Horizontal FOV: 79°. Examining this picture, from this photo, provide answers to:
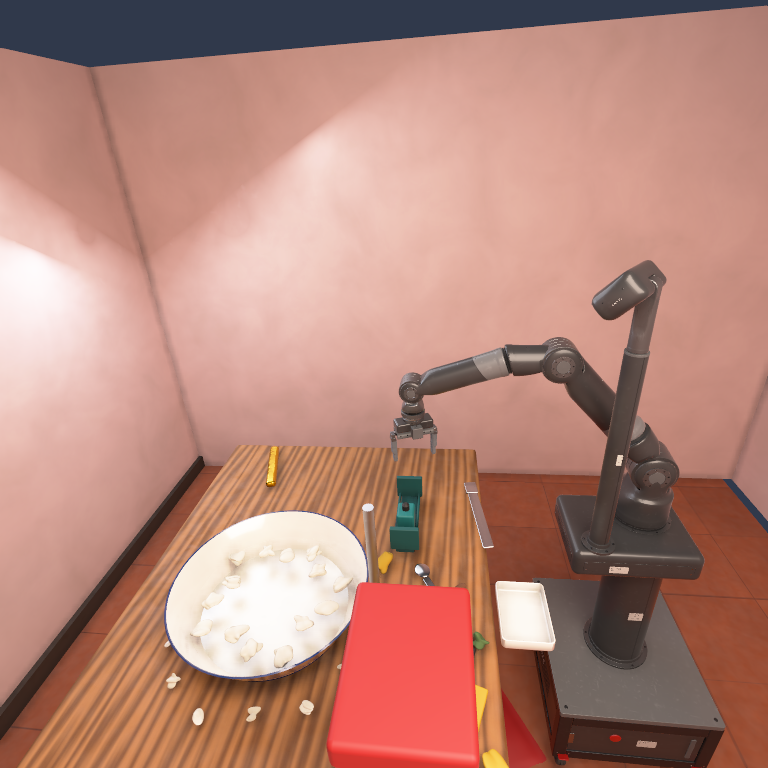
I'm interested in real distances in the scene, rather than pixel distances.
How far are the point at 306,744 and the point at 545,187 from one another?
7.334 feet

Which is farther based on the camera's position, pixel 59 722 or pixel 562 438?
pixel 562 438

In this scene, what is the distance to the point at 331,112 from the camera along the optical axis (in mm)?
2115

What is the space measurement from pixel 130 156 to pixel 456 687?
8.673ft

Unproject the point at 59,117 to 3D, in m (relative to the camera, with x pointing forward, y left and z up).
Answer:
(1.979, 1.377, 1.131)

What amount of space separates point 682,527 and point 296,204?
2078mm

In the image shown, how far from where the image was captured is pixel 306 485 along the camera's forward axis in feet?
5.895

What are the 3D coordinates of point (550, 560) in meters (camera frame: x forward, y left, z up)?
(2.282, -0.815, -0.864)

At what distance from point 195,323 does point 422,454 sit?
157.9 cm

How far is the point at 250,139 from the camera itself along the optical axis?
220.4 centimetres

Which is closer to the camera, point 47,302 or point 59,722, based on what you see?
point 59,722

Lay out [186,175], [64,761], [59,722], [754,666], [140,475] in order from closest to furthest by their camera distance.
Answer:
[64,761], [59,722], [754,666], [186,175], [140,475]

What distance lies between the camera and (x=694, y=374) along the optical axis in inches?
97.53

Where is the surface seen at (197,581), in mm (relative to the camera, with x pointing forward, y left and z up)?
(1345, 538, -570)

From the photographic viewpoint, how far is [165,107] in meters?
2.183

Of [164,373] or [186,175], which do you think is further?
[164,373]

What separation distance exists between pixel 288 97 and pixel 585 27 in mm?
1272

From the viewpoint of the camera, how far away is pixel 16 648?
1785mm

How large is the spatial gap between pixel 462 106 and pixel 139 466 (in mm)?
2393

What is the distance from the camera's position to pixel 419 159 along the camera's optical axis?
216.1cm

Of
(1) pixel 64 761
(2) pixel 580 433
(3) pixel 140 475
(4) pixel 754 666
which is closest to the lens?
(1) pixel 64 761

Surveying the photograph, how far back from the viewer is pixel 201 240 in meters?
2.451

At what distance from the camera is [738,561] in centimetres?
221.6
